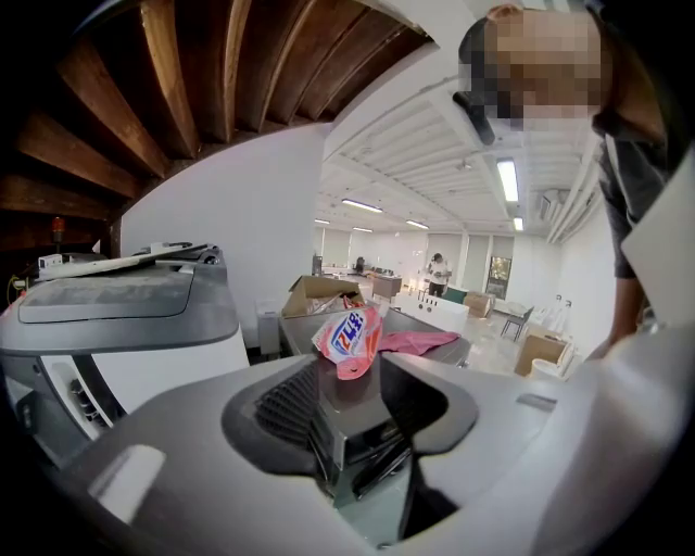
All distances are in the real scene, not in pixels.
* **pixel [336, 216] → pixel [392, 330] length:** 480 centimetres
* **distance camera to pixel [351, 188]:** 344 centimetres
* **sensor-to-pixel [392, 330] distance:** 64 centimetres
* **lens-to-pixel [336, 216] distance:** 492 centimetres
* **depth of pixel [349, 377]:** 32 centimetres
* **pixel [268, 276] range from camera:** 141 centimetres
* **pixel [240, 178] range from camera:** 105 centimetres
